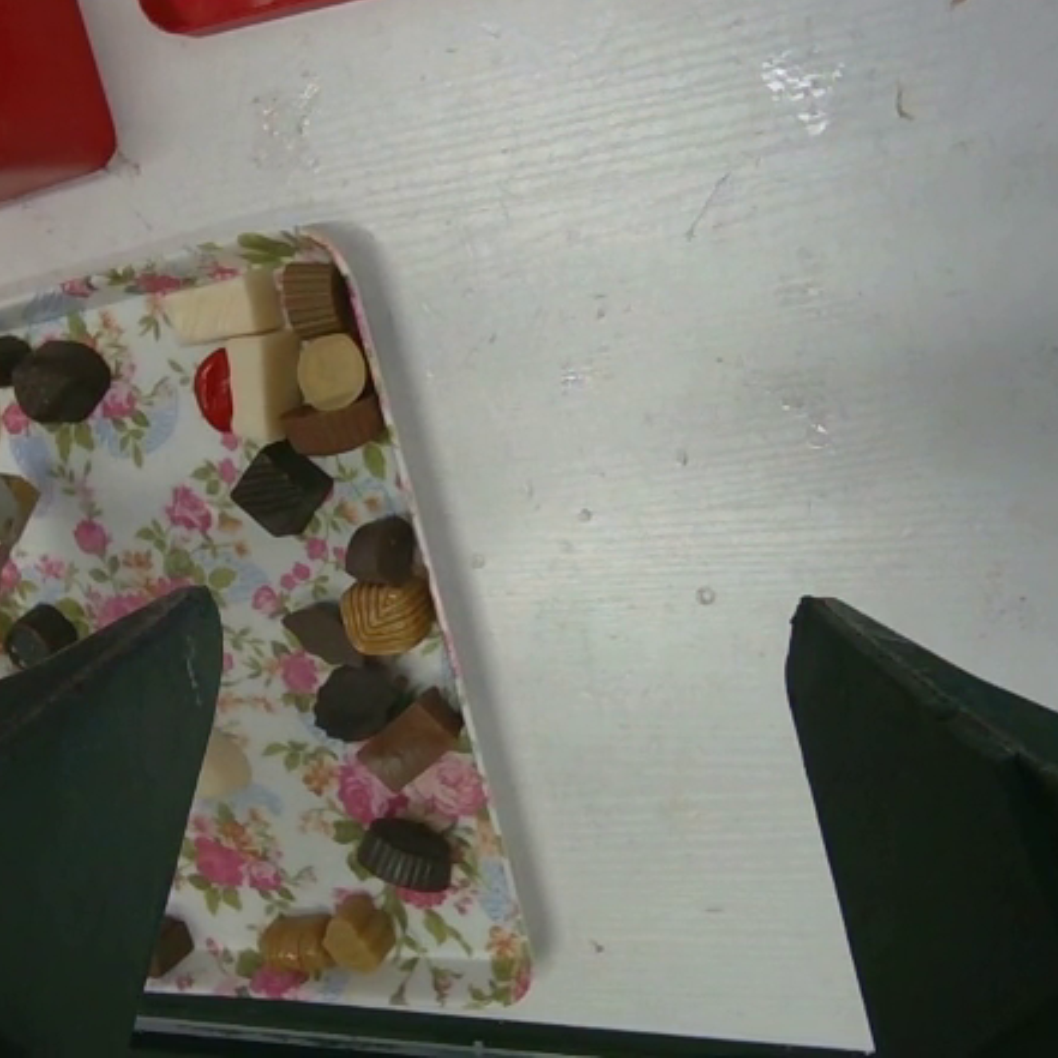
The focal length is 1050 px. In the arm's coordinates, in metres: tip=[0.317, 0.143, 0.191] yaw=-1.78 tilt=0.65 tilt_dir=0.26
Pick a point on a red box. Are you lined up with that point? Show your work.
Red box: at (17, 51)
Spot straight below the gripper: (706, 373)
Gap right in the picture ≈ -0.209 m
Gap up in the picture ≈ 0.094 m
Picture right, in the arm's axes = (cos(yaw), sin(yaw)) = (cos(-1.78), sin(-1.78)) = (-0.208, -0.978)
Picture up, in the arm's axes = (-sin(yaw), cos(yaw)) = (0.978, -0.208)
Move = gap right * picture right + gap up * picture up = -0.209 * (-0.208, -0.978) + 0.094 * (0.978, -0.208) = (0.135, 0.185) m
Target = tip + move = (0.317, 0.143) + (0.135, 0.185) = (0.452, 0.328) m
Length of the move = sqrt(0.135^2 + 0.185^2) = 0.229 m
Lined up (within 0.02 m)? 0.229 >= 0.02, so no
